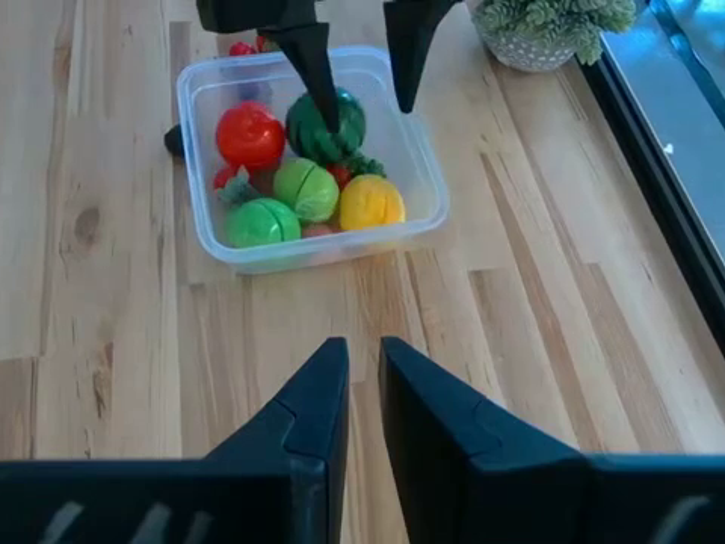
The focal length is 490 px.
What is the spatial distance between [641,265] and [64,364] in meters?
0.47

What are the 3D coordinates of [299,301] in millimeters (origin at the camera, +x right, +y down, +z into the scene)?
(-50, 23, 379)

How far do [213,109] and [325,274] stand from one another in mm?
174

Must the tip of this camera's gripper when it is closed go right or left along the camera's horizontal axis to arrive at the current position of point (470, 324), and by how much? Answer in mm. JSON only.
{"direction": "right", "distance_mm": 84}

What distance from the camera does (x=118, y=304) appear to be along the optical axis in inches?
13.88

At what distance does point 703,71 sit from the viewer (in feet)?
7.42

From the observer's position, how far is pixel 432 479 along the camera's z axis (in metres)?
0.07

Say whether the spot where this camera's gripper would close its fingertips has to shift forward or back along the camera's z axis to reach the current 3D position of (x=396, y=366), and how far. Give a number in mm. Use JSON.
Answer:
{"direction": "back", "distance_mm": 20}

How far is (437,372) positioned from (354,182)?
0.31m

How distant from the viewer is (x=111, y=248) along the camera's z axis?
371 mm

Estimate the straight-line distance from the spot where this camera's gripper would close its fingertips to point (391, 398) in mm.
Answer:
19

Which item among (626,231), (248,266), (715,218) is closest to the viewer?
(248,266)

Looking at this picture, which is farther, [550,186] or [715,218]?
[715,218]

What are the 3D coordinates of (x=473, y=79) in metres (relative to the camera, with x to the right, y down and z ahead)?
(0.115, -0.202, 0.524)

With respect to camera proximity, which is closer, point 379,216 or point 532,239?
point 379,216

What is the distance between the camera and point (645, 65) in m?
2.21

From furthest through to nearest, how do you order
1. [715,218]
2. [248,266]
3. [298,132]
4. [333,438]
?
[715,218], [298,132], [248,266], [333,438]

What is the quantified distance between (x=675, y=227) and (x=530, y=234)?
0.13 meters

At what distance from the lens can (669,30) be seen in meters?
2.37

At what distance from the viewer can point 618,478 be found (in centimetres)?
3.6

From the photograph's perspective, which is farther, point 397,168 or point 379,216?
point 397,168

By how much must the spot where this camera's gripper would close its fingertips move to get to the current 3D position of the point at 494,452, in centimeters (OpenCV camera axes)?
(1.6, 0.3, -4.9)

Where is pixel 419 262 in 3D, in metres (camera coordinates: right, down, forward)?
(0.046, -0.008, 0.413)

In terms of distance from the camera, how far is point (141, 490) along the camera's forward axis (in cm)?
3.4

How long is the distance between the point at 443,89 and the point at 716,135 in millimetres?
2091

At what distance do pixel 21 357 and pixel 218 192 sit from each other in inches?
7.49

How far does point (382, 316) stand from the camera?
0.39 meters
